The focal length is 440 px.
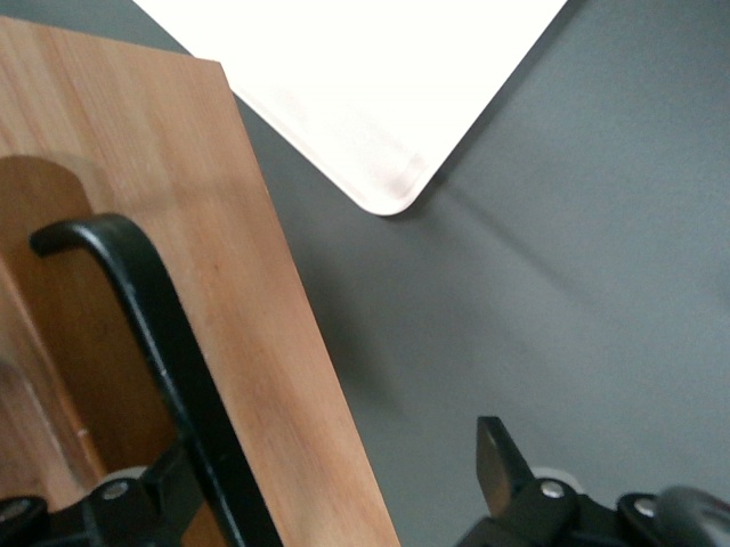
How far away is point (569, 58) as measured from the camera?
0.911 feet

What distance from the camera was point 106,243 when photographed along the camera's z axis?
0.369 feet

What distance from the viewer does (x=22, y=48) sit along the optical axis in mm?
139

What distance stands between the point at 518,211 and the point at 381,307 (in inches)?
5.71

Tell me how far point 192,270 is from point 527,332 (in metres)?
0.264

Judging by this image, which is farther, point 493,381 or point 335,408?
point 493,381

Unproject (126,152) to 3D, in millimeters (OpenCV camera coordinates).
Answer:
(-90, -45, 160)

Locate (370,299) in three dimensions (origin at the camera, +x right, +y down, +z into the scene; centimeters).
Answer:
(0.0, 2.3, 39.8)

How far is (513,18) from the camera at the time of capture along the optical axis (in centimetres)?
28.3

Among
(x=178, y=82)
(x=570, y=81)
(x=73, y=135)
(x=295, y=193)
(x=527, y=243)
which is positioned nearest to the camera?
(x=73, y=135)

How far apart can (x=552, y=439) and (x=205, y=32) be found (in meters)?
0.460

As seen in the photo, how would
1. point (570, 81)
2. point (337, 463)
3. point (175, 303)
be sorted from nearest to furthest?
point (175, 303)
point (337, 463)
point (570, 81)

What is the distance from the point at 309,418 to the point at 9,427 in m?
0.114

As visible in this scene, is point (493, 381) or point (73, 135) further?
point (493, 381)

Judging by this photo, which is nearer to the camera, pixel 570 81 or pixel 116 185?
pixel 116 185

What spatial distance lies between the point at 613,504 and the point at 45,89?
452mm

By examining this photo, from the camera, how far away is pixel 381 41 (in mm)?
322

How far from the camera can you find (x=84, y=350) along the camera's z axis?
0.132 meters

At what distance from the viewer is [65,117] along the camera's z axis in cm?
14.4

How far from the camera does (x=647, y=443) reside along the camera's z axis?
13.08 inches

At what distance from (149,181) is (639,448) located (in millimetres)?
377

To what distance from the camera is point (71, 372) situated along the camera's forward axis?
0.128 metres

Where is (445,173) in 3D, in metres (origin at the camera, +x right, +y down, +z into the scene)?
(0.057, -0.076, 0.334)
